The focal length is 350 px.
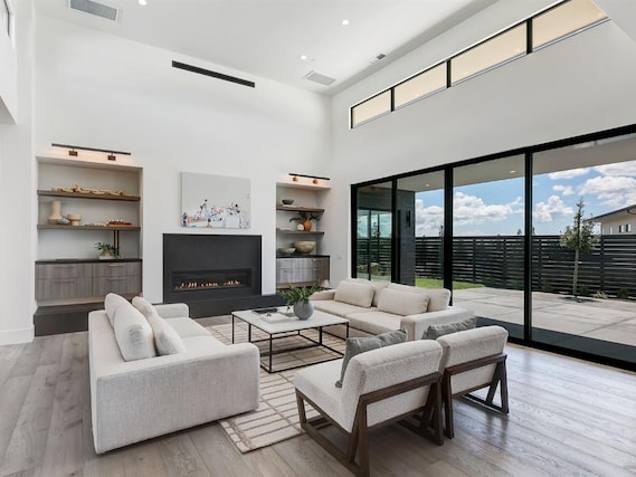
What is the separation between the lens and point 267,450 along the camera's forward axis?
7.46 ft

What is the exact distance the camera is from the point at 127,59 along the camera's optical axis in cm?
581

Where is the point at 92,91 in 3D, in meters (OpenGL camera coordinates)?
(-3.67, 2.40, -5.54)

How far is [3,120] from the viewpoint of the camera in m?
4.30

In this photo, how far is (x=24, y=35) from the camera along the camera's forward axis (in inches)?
178

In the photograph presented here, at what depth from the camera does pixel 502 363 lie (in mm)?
2795

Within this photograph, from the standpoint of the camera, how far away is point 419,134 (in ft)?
20.2

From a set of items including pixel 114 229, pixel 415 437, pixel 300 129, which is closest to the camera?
pixel 415 437

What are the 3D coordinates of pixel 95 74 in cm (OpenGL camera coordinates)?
(-363, 268, -556)

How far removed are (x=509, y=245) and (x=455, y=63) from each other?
2997 mm

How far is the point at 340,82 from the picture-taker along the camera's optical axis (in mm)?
7436

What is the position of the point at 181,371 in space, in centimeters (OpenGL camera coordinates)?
(-96, -93, -241)

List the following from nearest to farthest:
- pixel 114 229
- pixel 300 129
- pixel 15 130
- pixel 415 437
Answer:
1. pixel 415 437
2. pixel 15 130
3. pixel 114 229
4. pixel 300 129

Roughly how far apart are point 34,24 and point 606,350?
866cm

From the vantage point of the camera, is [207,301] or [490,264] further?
[207,301]

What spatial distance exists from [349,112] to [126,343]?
22.2ft

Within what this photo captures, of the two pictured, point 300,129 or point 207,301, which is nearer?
point 207,301

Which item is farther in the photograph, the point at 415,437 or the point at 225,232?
the point at 225,232

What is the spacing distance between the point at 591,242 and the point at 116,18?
7201 mm

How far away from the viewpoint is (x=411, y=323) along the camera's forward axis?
371cm

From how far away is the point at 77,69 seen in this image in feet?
17.7

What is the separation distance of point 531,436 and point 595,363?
7.23 feet

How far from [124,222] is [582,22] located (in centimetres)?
705
